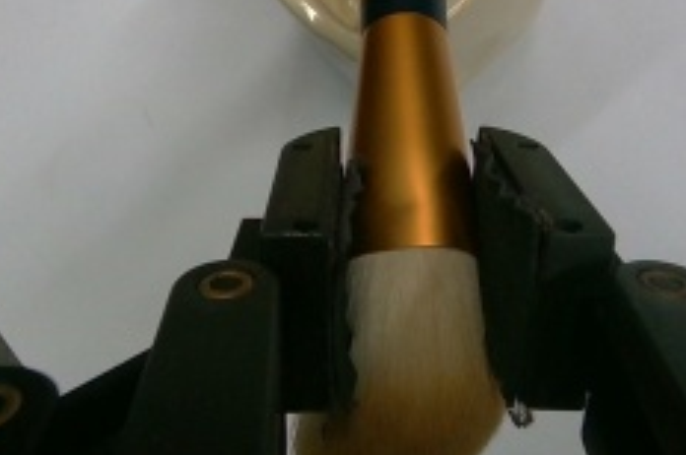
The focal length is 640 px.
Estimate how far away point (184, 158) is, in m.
0.283
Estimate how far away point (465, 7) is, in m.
0.160
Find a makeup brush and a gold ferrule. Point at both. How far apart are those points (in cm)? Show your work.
Makeup brush: pixel (382, 450), depth ≈ 8.1 cm
Gold ferrule: pixel (406, 149), depth ≈ 9.8 cm
Gap in the image plane ≈ 3.9 cm
Depth gap = 9.8 - 8.1 = 1.7 cm
Distance = √(gap in the image plane² + depth gap²) = √(3.9² + 1.7²) = 4.3 cm
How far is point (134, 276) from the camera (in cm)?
28.3
